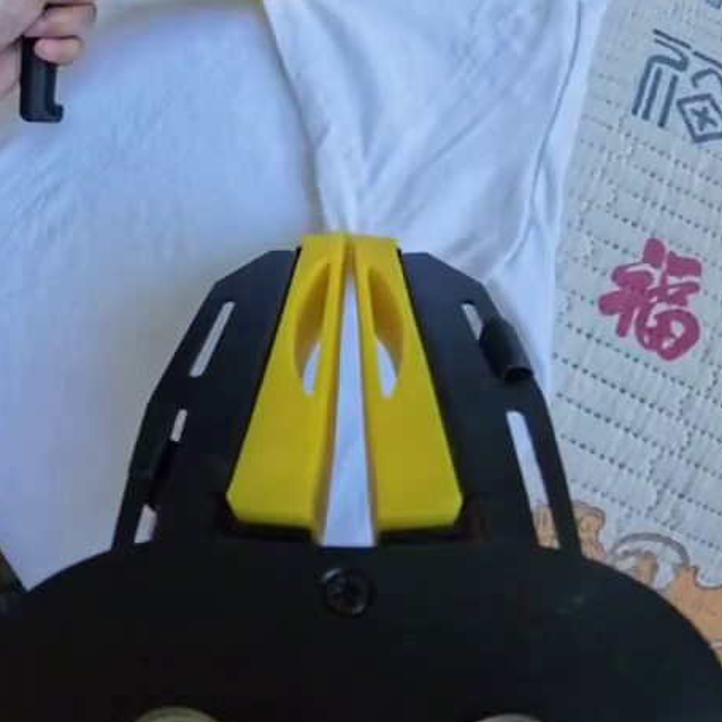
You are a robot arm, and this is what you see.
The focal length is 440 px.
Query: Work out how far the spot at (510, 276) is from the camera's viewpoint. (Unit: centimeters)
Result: 18.2 centimeters or so.
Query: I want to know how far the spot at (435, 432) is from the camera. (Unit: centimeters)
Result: Approximately 7.4 centimeters.
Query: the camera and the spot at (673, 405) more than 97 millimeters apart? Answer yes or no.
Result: Yes
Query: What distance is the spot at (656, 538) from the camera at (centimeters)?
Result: I'd estimate 16.3 centimeters.
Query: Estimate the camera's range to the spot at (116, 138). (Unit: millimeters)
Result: I'd say 233 millimeters.
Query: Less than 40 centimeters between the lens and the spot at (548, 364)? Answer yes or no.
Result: Yes
